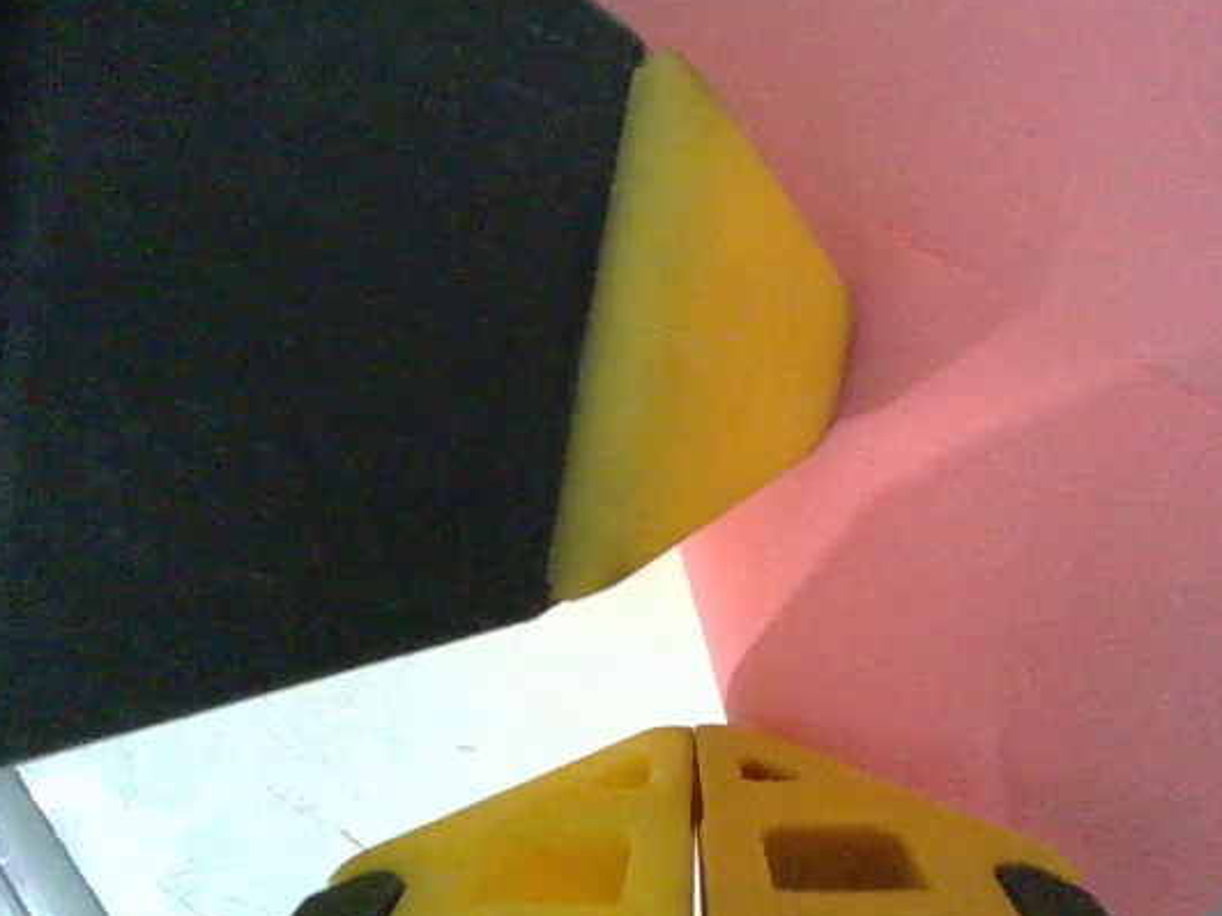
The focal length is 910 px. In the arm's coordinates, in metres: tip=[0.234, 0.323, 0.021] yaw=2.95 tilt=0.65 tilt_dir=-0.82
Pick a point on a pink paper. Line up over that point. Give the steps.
Pink paper: at (1087, 581)
Going straight down, the gripper lands at: (745, 738)
Gap right in the picture: about 0.035 m
Gap up in the picture: about 0.023 m
Picture right, in the arm's axes = (cos(yaw), sin(yaw)) = (cos(2.95), sin(2.95)) = (-0.982, 0.190)
Picture up, in the arm's axes = (-sin(yaw), cos(yaw)) = (-0.190, -0.982)
Move = gap right * picture right + gap up * picture up = 0.035 * (-0.982, 0.190) + 0.023 * (-0.190, -0.982) = (-0.039, -0.016) m
Goal = tip + move = (0.234, 0.323) + (-0.039, -0.016) = (0.195, 0.307) m
Distance to move = sqrt((-0.039)^2 + (-0.016)^2) = 0.042 m
Lined up before moving (within 0.02 m)? 0.042 >= 0.02, so no
